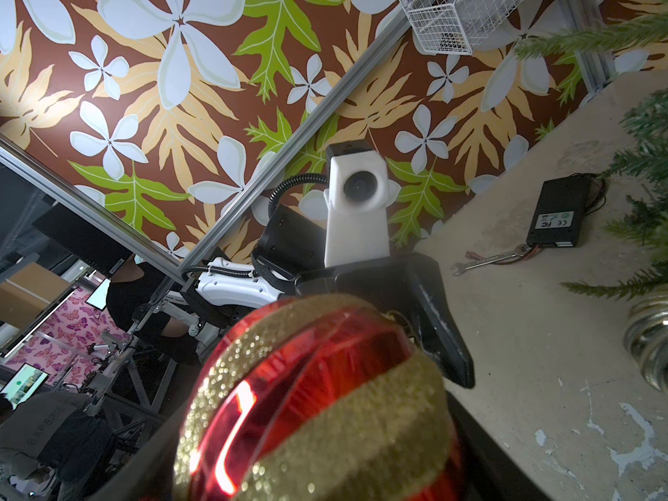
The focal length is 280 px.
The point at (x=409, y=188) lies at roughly 0.748 meters from the camera.
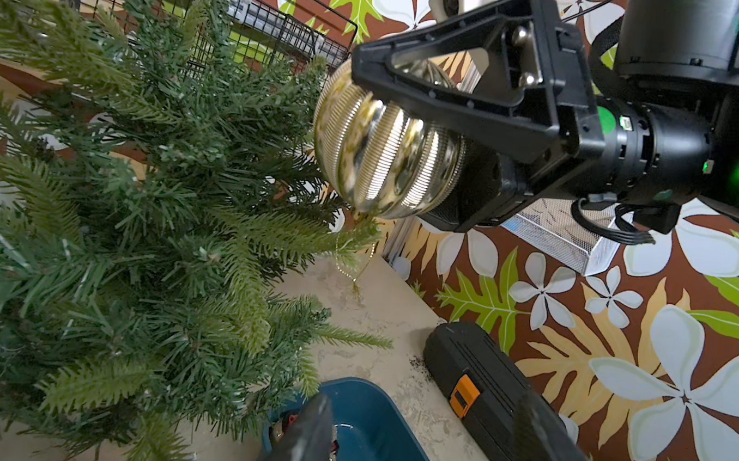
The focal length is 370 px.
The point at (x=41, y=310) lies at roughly 0.211 meters from the camera.
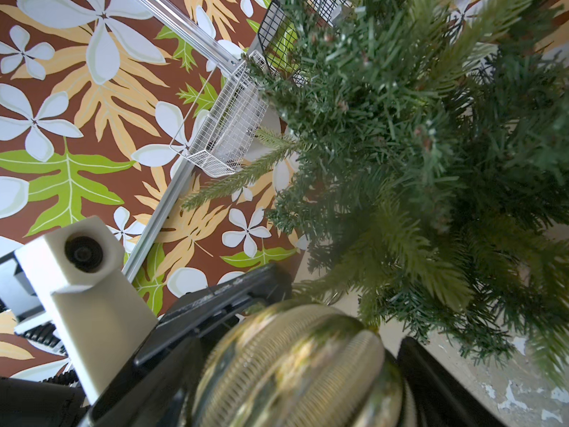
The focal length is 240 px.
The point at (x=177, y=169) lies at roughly 0.637 meters from the camera.
